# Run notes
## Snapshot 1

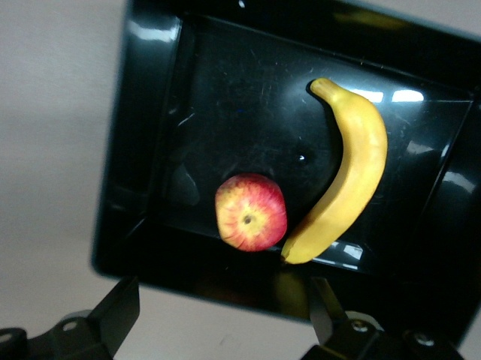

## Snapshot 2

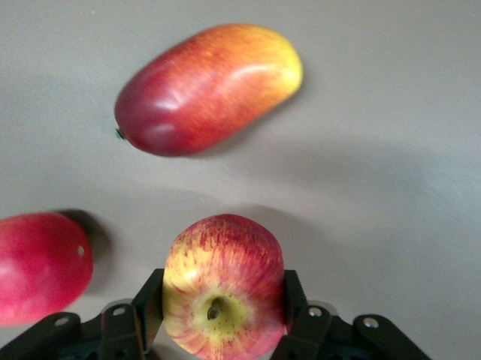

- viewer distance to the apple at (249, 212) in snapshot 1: 25.5 cm
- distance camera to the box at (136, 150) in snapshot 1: 25.9 cm
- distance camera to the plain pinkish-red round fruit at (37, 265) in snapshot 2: 18.1 cm
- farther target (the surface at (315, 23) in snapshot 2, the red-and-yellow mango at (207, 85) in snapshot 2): the surface at (315, 23) in snapshot 2
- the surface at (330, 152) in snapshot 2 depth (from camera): 21.6 cm
